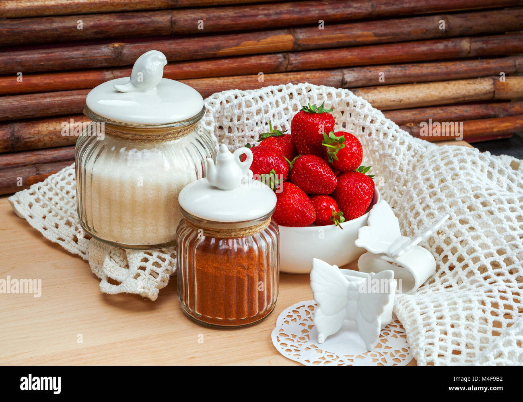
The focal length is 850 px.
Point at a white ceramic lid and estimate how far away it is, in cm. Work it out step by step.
Location: (146, 95)
Edges: (87, 96), (200, 95)
Span in pixels = √((200 - 87)² + (96 - 95)²) = 113 px
Actual span ≈ 9.4 cm
Distance = focal length · actual span / span in pixels = 850 · 9.4 / 113 = 70.7 cm
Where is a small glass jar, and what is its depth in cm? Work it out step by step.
Location: (139, 157)
Edges: (118, 245), (161, 54)
Span in pixels = √((161 - 118)² + (245 - 54)²) = 196 px
Actual span ≈ 16.5 cm
Distance = focal length · actual span / span in pixels = 850 · 16.5 / 196 = 71.6 cm
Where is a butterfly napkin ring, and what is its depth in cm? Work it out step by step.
Location: (396, 248)
Edges: (367, 221), (426, 279)
Span in pixels = √((426 - 367)² + (279 - 221)²) = 83 px
Actual span ≈ 7.1 cm
Distance = focal length · actual span / span in pixels = 850 · 7.1 / 83 = 72.7 cm
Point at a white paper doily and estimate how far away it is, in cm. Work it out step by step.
Location: (338, 344)
Edges: (272, 332), (409, 353)
Span in pixels = √((409 - 272)² + (353 - 332)²) = 139 px
Actual span ≈ 11.0 cm
Distance = focal length · actual span / span in pixels = 850 · 11.0 / 139 = 67.3 cm
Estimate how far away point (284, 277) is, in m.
0.773
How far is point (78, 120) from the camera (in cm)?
92.9
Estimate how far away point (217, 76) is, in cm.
94.8
